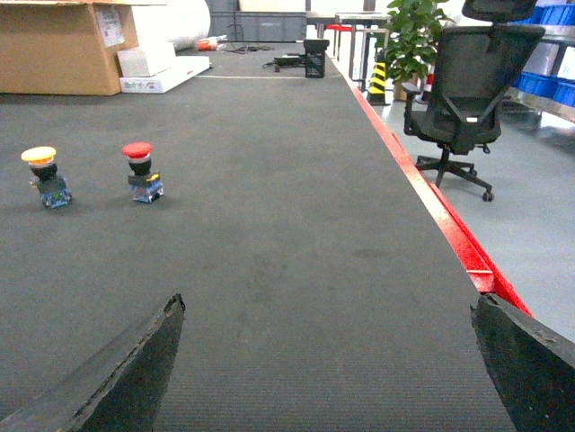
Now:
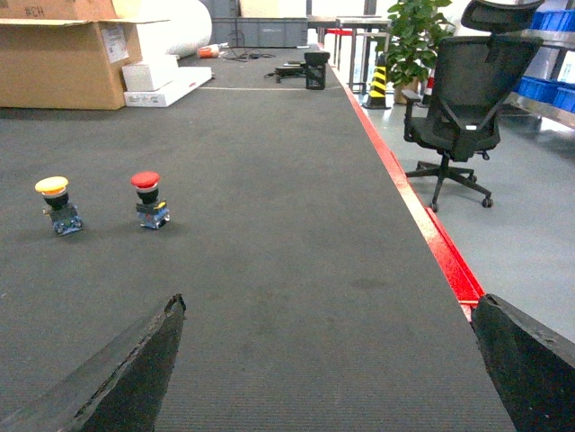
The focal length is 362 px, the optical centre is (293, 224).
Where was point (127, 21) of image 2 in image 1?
[122, 3]
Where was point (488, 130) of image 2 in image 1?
[489, 123]
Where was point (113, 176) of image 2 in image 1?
[106, 155]
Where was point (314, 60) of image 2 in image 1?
[314, 48]
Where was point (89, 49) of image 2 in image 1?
[83, 31]
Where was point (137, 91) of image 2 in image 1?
[133, 76]
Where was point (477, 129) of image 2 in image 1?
[478, 121]
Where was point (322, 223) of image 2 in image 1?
[322, 198]
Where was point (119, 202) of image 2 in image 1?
[111, 179]
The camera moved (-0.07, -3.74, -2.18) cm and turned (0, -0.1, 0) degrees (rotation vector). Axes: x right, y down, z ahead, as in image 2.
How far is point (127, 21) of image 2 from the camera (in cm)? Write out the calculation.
In image 1: (122, 3)
Lens distortion: small
With the camera's turn undone = (122, 3) rotated by (0, 0.1, 0) degrees = (123, 3)
Parallax in y = 3 - 21 = -18 px
Pixels from centre = 3 - 224 = -221 px
Depth = (focal length · move down - pixels from centre · move ahead) / parallax = (362 · (-3.74) - (-221) · (-2.18)) / (-18) = (-1353.88 - 481.78) / (-18) = -1835.66 / (-18) = 102.0 cm
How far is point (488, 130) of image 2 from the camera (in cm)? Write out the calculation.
In image 1: (489, 123)
Lens distortion: small
With the camera's turn undone = (489, 123) rotated by (0, 0.1, 0) degrees = (490, 123)
Parallax in y = 123 - 130 = -7 px, too small to triangulate
Depth by eye ≈ 207.5 cm
